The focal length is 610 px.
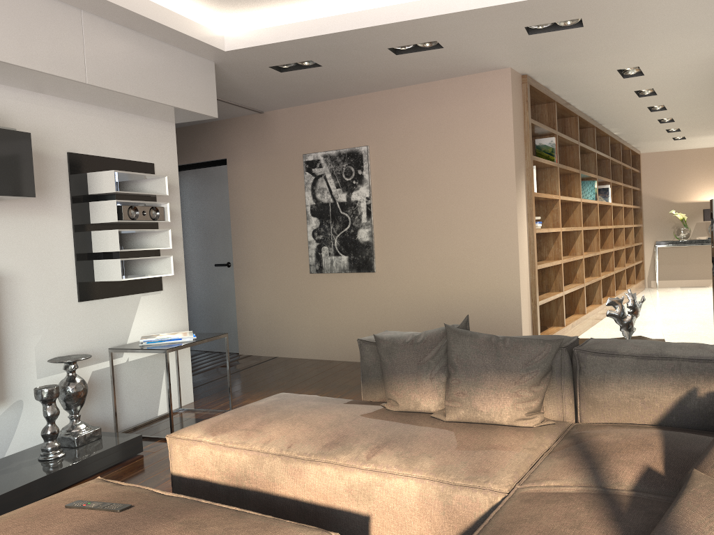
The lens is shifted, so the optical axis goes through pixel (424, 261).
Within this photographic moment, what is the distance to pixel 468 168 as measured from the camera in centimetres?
520

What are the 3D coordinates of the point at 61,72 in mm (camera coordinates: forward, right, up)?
(3218, -1906, 990)

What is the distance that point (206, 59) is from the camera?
4.34 metres

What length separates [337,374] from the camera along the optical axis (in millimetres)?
5349

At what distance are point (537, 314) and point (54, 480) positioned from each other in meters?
3.67

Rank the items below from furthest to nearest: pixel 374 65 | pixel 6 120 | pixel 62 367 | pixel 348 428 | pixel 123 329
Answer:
pixel 374 65
pixel 123 329
pixel 62 367
pixel 6 120
pixel 348 428

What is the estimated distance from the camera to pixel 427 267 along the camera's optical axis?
5441 mm

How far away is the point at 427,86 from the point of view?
533cm

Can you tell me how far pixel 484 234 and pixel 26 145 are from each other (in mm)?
3289

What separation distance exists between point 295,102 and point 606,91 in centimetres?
303

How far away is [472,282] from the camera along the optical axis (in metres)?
5.25

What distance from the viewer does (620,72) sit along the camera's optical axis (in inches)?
212

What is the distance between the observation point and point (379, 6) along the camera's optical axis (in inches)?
156

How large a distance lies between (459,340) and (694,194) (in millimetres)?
9956

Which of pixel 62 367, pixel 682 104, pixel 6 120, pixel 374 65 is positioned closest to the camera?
pixel 6 120

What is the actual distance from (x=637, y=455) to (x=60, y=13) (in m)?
3.47

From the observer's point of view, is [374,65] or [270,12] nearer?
[270,12]

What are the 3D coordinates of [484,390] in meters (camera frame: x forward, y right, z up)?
(2.40, 0.23, -0.50)

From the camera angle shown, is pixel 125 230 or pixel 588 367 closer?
pixel 588 367

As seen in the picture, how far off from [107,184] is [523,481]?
3.12 metres

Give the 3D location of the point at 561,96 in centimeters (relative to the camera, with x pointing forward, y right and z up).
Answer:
(616, 138, 166)

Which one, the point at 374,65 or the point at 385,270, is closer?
the point at 374,65

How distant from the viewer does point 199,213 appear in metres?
6.78
